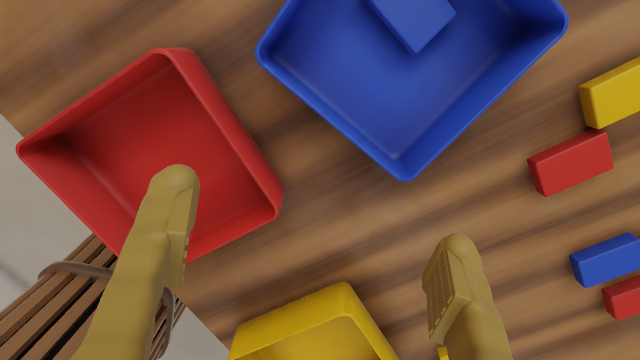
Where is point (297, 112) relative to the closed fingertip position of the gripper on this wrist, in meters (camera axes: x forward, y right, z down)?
(0.118, -0.018, -0.075)

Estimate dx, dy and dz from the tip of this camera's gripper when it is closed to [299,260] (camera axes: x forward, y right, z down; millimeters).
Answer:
(176, -20, 60)

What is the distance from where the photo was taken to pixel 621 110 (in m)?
0.236

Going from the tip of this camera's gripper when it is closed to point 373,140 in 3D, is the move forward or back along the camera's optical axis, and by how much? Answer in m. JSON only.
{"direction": "forward", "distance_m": 0.123}

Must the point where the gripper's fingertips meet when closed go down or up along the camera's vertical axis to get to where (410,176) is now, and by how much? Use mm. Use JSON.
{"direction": "up", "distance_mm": 23}

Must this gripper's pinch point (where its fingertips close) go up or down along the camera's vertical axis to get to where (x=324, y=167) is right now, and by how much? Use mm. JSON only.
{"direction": "up", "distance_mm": 31}

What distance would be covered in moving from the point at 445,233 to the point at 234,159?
0.677 feet

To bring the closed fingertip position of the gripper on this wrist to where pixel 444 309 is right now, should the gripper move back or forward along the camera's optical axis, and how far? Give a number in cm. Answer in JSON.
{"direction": "back", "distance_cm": 3.1}

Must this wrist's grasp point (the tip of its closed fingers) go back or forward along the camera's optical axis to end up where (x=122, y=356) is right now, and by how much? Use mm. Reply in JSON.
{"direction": "back", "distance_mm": 77}

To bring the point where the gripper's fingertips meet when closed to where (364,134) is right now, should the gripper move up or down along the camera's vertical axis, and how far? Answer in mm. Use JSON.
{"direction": "up", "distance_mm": 58}

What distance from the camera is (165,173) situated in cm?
11.2

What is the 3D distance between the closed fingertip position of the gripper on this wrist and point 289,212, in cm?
15.7

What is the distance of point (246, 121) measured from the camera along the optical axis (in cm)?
25.5

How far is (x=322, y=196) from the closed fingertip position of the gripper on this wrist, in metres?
0.148

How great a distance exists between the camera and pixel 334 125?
21.0cm

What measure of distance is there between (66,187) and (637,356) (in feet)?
2.006

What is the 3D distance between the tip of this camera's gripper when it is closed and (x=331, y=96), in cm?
13.9

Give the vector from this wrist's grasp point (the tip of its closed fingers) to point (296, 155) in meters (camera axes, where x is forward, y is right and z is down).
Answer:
(0.132, -0.020, -0.042)

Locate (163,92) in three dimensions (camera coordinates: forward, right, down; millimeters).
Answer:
(243, -122, -68)

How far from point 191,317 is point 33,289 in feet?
3.047
